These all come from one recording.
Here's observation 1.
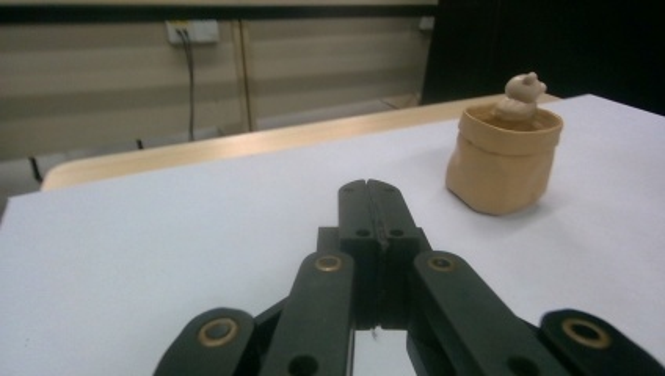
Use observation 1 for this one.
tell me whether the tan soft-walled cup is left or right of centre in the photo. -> Right.
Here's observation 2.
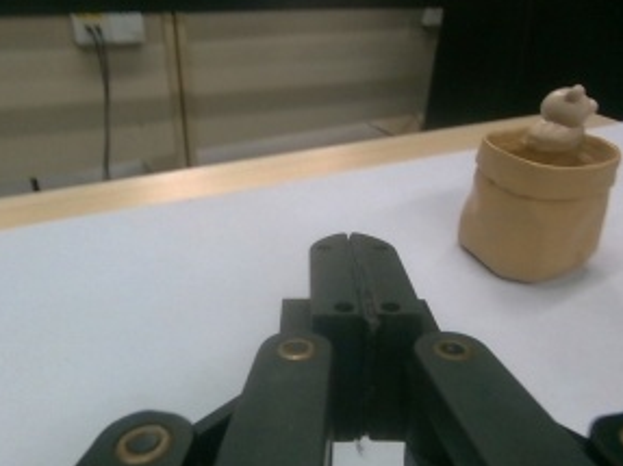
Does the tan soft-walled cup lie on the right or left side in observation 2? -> Right.
